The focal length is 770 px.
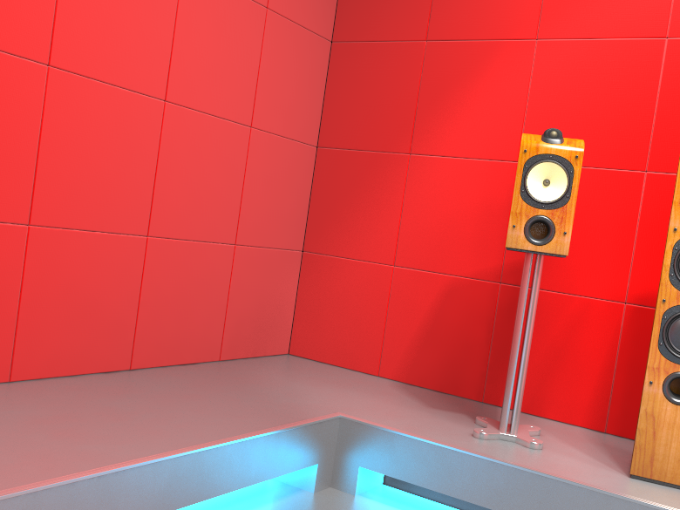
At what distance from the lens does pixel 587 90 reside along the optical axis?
302cm

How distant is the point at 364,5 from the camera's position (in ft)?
11.8

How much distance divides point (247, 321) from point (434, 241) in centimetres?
89

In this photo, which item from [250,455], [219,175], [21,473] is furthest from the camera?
[219,175]

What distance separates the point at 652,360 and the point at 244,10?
203cm

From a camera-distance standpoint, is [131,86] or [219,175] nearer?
[131,86]

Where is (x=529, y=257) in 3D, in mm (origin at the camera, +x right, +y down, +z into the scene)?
(635, 9, 2583)

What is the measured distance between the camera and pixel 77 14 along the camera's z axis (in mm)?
2481

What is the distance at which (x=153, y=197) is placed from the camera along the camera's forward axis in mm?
2852

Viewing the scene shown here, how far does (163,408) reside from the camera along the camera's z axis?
2391 mm

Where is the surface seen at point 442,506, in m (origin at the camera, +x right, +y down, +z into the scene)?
(0.34, 0.85, 2.58)

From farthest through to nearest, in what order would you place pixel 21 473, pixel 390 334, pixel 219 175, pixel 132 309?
pixel 390 334, pixel 219 175, pixel 132 309, pixel 21 473

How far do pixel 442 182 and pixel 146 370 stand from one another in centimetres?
145

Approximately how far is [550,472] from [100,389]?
1441mm

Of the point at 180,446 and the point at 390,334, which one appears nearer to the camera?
the point at 180,446

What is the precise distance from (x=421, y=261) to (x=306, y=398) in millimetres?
885

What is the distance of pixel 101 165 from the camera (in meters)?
2.64

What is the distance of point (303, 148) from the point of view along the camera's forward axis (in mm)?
3597

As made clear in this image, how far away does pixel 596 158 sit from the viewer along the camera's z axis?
9.80 feet

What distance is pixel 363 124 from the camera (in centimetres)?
355

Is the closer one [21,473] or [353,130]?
[21,473]

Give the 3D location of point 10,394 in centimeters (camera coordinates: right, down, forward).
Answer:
(-98, 42, 231)

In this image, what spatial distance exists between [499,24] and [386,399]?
1.61 m
